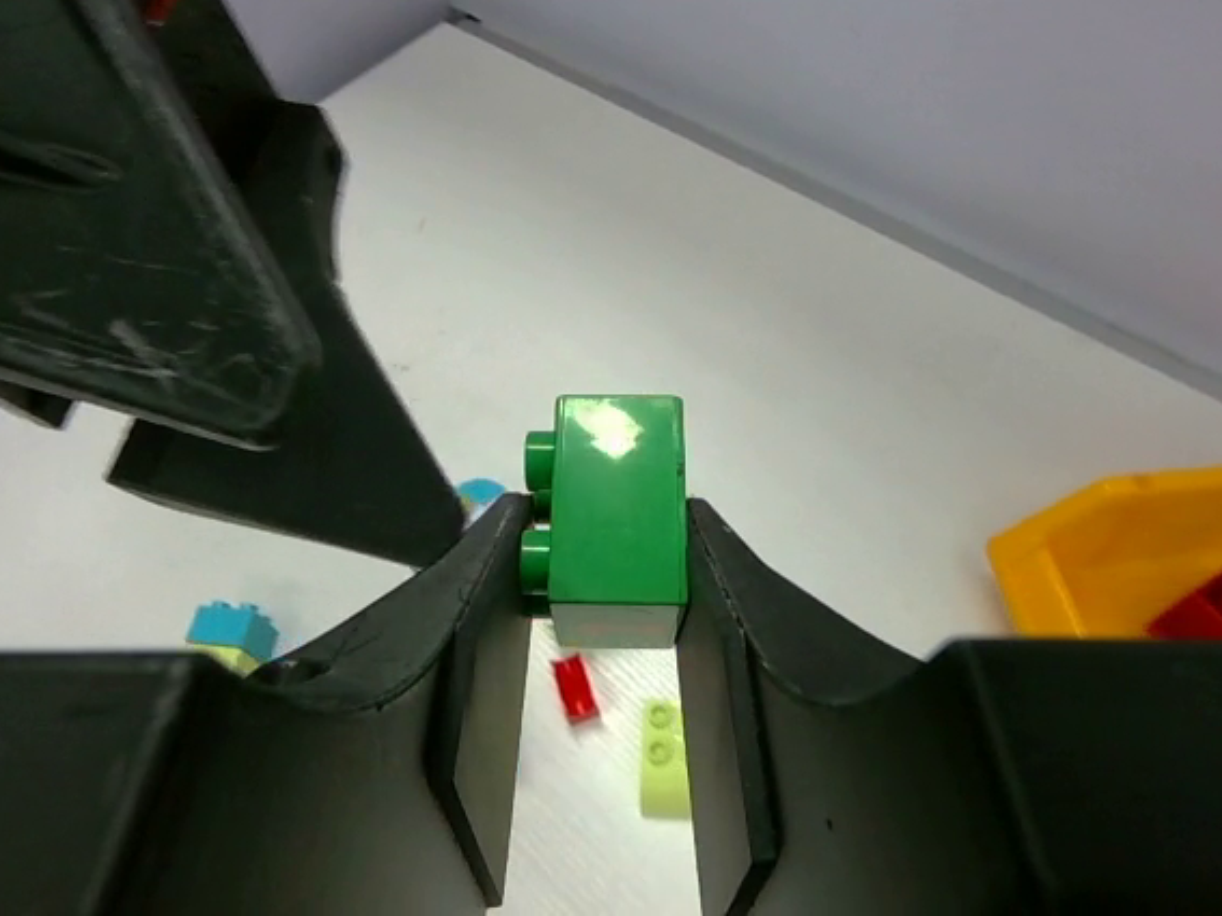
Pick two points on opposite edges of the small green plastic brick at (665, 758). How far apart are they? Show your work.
Physical size ≈ 5.0 cm
Edge pixels: (665, 701), (665, 817)
Size in the image = 817 − 701 = 116 px
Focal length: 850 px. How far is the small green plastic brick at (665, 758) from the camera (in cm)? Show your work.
Depth = focal length × physical size / size in the image = 850 × 5.0 / 116 = 36.6 cm
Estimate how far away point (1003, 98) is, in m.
0.487
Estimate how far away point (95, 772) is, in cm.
3.2
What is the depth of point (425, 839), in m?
0.068
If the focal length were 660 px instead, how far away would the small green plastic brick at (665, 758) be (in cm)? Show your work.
Depth = focal length × physical size / size in the image = 660 × 5.0 / 116 = 28.4 cm
